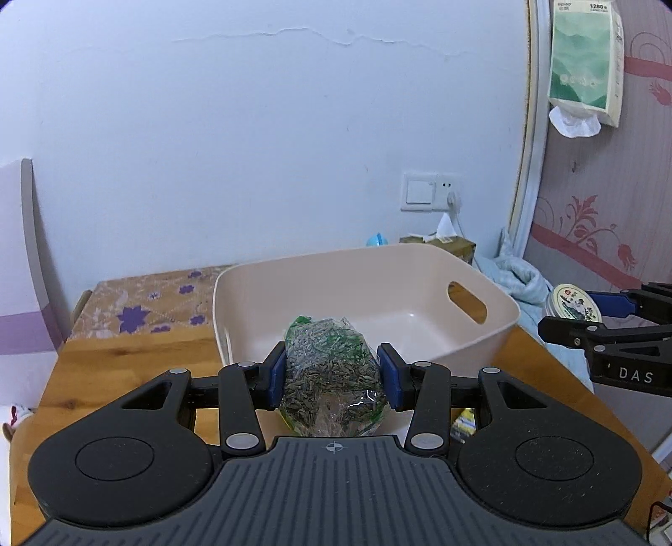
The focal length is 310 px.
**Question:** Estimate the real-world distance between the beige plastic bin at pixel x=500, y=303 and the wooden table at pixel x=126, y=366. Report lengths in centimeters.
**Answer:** 47.2 centimeters

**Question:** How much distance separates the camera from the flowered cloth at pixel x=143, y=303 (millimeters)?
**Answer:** 466 millimeters

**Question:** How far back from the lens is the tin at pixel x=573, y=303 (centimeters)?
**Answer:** 18.2 centimeters

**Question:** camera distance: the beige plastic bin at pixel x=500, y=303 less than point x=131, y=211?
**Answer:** Yes

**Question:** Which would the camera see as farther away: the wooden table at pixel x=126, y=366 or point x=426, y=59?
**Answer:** Point x=426, y=59

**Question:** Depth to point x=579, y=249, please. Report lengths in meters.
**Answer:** 0.619 meters

